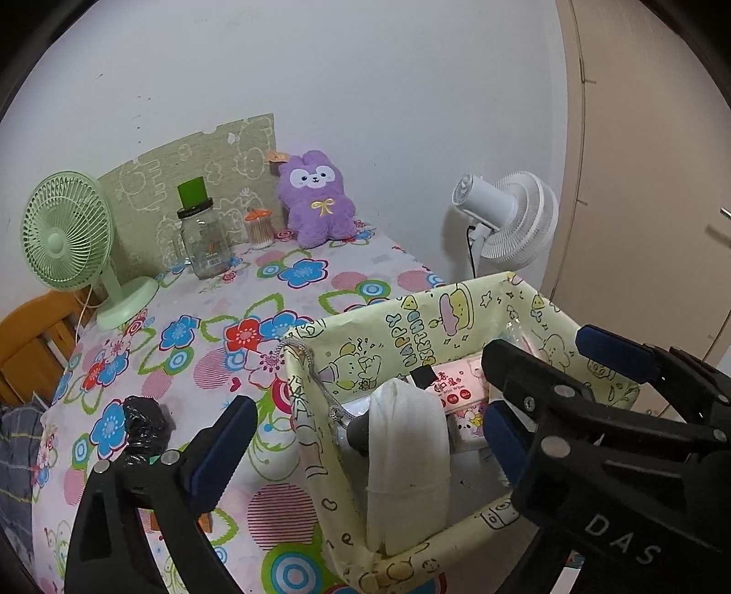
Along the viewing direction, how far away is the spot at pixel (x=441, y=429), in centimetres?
Roughly 12.7 cm.
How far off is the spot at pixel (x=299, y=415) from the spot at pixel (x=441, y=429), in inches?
~2.7 in
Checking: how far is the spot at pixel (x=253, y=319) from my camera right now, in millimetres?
It's 356 mm away.
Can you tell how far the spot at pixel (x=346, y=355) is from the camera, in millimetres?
Around 198 mm.
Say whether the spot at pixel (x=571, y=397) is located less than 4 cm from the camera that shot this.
No.
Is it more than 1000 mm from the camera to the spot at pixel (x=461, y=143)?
No.
